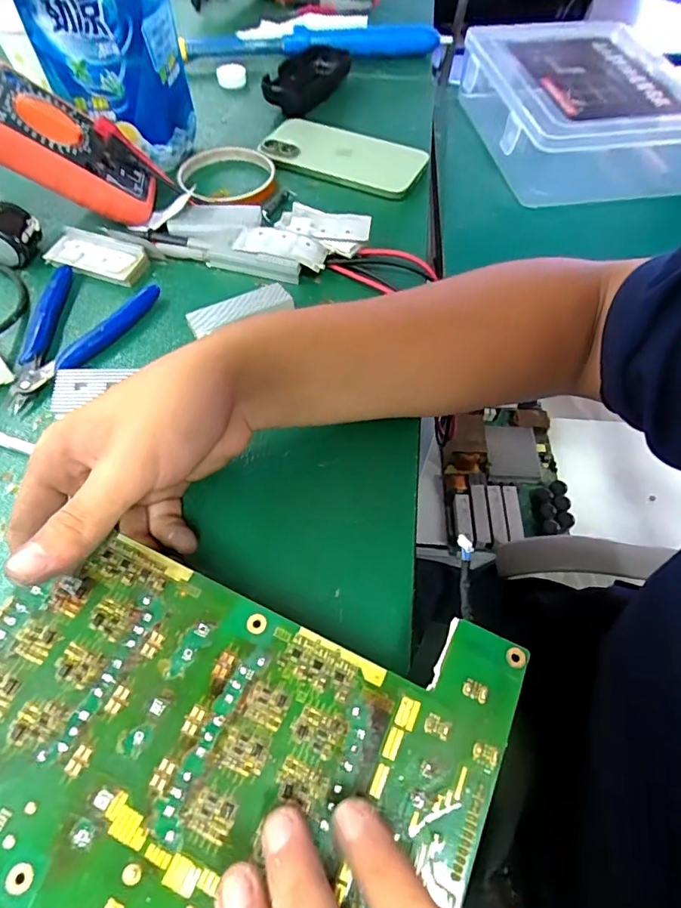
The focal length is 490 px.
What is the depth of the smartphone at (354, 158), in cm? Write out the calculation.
Opposite edges: (266, 137), (419, 178)
True size parallel to the image plane ≈ 14.1 cm
Apparent size = √((419 − 266)² + (178 − 137)²) = 158 px
Depth = focal length × true size / apparent size = 490 × 14.1 / 158 = 43.7 cm
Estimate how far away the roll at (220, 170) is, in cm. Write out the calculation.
Opposite edges: (176, 174), (275, 176)
True size parallel to the image plane ≈ 8.4 cm
Apparent size = √((275 − 176)² + (176 − 174)²) = 99 px
Depth = focal length × true size / apparent size = 490 × 8.4 / 99 = 41.6 cm
